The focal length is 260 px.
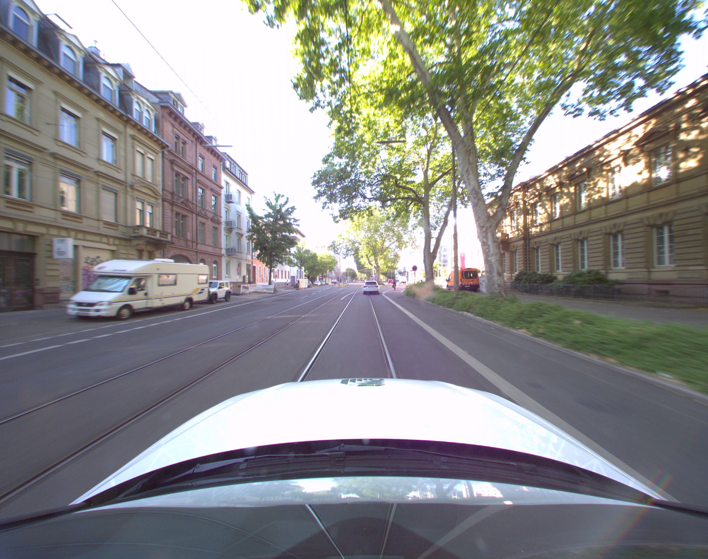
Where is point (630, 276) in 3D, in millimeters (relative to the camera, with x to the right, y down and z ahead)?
(16097, -97, 15686)

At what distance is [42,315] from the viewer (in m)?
12.2

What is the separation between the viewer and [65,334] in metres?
9.04

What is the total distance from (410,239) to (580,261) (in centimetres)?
4672

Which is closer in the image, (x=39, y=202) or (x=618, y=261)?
(x=39, y=202)

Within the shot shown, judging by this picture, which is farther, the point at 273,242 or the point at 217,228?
the point at 273,242

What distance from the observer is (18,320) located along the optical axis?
36.4 ft

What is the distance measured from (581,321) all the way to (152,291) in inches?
665

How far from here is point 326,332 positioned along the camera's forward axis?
300 inches

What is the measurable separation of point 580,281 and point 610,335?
45.2 feet

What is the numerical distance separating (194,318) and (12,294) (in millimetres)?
9574

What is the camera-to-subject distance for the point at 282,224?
3605 cm

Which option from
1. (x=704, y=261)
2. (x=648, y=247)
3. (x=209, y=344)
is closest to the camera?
(x=209, y=344)

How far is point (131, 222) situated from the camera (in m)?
19.2

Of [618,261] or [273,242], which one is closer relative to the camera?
[618,261]

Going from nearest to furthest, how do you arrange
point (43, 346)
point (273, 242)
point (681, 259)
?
point (43, 346), point (681, 259), point (273, 242)

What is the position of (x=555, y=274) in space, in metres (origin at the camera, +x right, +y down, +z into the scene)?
(16.45, -0.25, 22.18)

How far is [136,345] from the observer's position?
6.60 m

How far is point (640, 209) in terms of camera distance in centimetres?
1507

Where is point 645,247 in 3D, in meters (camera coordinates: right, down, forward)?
(16.09, -1.70, 14.91)

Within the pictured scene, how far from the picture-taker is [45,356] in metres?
5.88

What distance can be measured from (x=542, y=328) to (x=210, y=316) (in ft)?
42.1

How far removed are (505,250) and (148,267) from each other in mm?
30510
